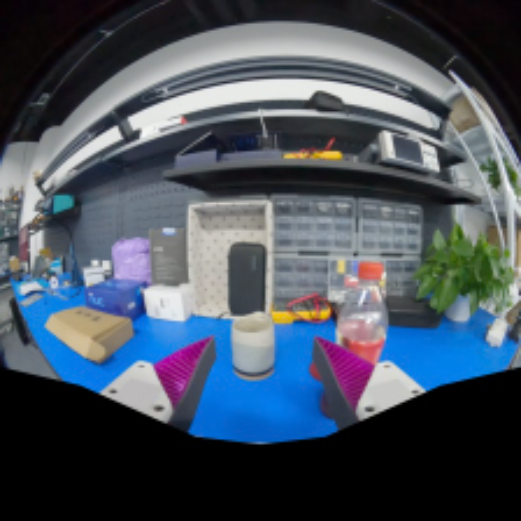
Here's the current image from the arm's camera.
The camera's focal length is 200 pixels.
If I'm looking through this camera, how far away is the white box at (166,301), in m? 0.558 meters
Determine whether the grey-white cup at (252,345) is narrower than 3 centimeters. Nope
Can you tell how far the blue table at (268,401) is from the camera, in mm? 270 millimeters
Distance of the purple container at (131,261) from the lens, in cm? 62.9 centimeters
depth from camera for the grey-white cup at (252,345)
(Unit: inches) 12.3 inches
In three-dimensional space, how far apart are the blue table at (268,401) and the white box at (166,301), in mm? 428 millimeters
